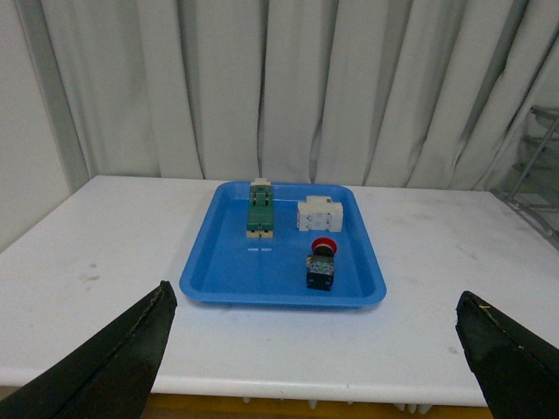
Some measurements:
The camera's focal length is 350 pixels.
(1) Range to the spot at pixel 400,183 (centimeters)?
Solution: Approximately 76.3 centimeters.
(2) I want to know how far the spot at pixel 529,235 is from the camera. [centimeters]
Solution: Around 61.9 centimeters.
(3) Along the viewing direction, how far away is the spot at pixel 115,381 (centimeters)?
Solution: Estimated at 7.2 centimeters.
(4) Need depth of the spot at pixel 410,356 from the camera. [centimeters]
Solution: The spot at pixel 410,356 sits about 39.4 centimeters away.
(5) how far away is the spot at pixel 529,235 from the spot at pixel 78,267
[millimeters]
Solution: The distance is about 756 millimeters.
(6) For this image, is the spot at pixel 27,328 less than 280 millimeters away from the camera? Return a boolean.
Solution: False
